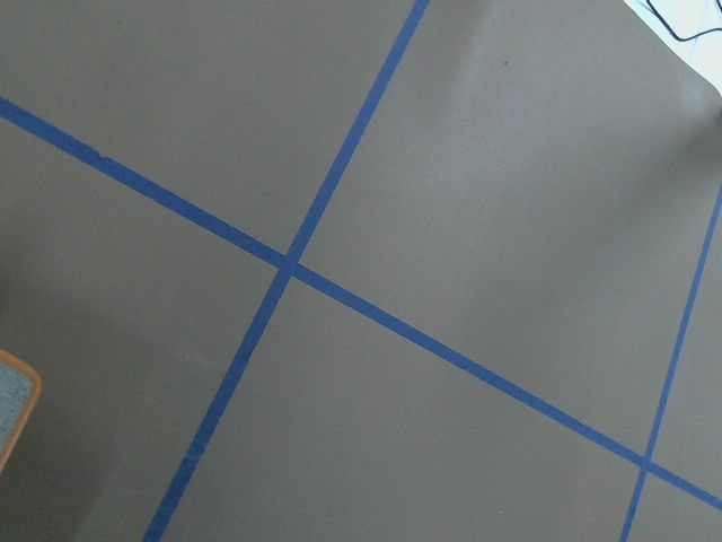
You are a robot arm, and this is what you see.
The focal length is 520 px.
**Question:** Guess how far the spot at (x=23, y=374) is from the lens. Roughly is fine. Tell me briefly.
**Answer:** Maybe 24 centimeters.

**Question:** In this picture, how far from the camera is the spot at (x=704, y=338)? Roughly is fine. Answer in a sentence.
**Answer:** The spot at (x=704, y=338) sits about 55 centimeters away.

**Question:** between the spot at (x=90, y=455) and the spot at (x=445, y=376) which is further from camera
Answer in a sentence.
**Answer:** The spot at (x=445, y=376) is more distant.

**Question:** From this vantage point, how far off is the spot at (x=406, y=76)? Roughly is fine. Tell me briefly.
**Answer:** 41 centimeters or so.

**Question:** the spot at (x=331, y=341) or the spot at (x=569, y=204) nearer to camera
Tell me briefly.
**Answer:** The spot at (x=331, y=341), I think.

